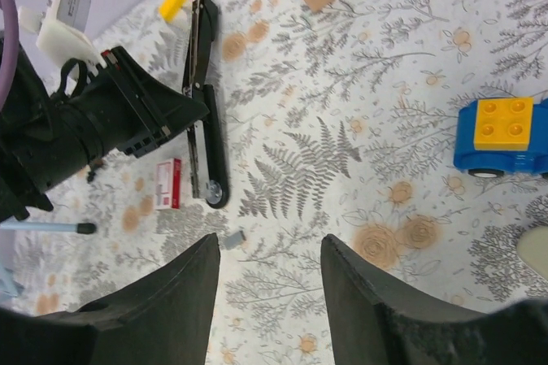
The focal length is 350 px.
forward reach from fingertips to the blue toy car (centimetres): 10
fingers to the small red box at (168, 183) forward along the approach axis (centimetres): 23
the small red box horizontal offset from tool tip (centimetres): 14 to the left
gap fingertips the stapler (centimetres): 29
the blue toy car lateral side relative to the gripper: right
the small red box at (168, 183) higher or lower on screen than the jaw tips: higher
